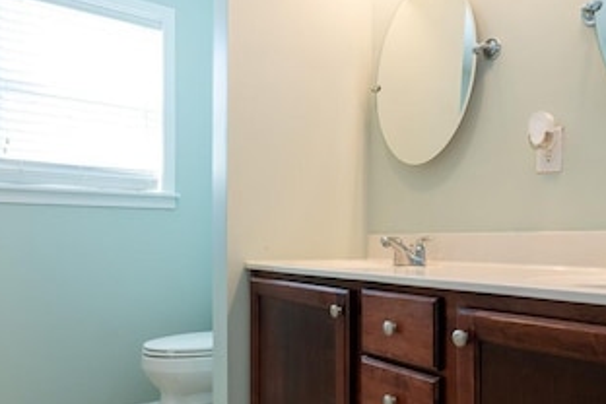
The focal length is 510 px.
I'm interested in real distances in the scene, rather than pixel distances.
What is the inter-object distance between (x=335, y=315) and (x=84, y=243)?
5.36 ft

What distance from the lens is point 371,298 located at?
1171mm

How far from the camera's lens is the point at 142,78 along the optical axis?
271cm

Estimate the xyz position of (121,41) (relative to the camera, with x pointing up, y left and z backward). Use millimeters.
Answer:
(759, 851, -2675)

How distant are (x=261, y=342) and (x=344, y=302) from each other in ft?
1.65

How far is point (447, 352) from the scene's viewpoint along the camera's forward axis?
0.96 metres

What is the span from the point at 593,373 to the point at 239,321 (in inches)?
48.3

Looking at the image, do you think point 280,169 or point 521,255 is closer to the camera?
point 521,255

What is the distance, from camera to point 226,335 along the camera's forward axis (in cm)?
172

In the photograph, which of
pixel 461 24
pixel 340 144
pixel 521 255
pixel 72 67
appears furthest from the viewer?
pixel 72 67

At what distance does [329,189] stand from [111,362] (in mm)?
1408

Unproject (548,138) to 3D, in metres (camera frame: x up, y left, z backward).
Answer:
(0.17, -0.69, -1.36)

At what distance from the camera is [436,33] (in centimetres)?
176

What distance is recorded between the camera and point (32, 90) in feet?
8.10

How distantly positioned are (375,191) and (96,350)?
5.03 ft

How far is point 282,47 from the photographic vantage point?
6.19ft

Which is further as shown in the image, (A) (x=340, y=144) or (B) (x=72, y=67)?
(B) (x=72, y=67)

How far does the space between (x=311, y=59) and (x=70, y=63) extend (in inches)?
49.2

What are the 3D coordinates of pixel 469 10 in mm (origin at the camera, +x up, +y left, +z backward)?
(608, -544, -1633)

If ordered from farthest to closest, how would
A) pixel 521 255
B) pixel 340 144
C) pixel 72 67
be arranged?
pixel 72 67
pixel 340 144
pixel 521 255

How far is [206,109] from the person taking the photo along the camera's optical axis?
2817 mm

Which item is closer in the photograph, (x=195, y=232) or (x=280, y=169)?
(x=280, y=169)

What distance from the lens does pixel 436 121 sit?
5.65 feet
